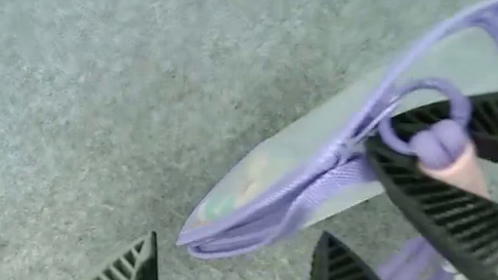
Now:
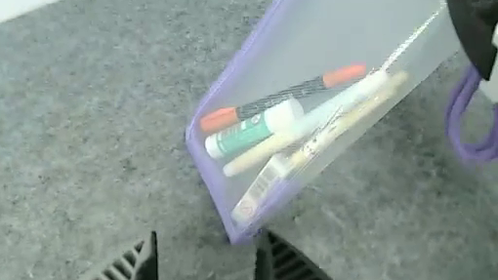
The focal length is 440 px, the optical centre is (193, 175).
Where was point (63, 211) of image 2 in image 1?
out of view
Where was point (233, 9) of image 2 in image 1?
[66, 21]
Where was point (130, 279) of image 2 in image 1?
on the gripper
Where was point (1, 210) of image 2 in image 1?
out of view
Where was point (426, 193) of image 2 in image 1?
hidden
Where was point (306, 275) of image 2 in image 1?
on the gripper
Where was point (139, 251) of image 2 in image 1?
on the gripper
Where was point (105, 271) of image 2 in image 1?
on the gripper
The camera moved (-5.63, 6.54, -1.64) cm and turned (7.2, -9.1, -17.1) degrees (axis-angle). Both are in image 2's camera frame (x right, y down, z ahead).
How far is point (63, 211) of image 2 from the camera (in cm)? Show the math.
Same point in image 1: out of view, so can't triangulate
Depth by eye ≈ 35.2 cm
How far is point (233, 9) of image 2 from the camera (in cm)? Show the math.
Same point in image 1: (66, 21)
Lens distortion: small
With the camera's turn undone = (66, 21) rotated by (-7.2, 9.1, 17.1) degrees = (181, 65)
Shift in y = 65 − 9 = 56 px
Pixels from centre = 65 − 175 = -110 px
Depth = (focal length × move down − pixels from centre × move ahead) ÷ shift = (440 × 6.54 − (-110) × (-1.64)) ÷ 56 = (2877.6 − 180.4) ÷ 56 = 2697.2 ÷ 56 = 48.2 cm
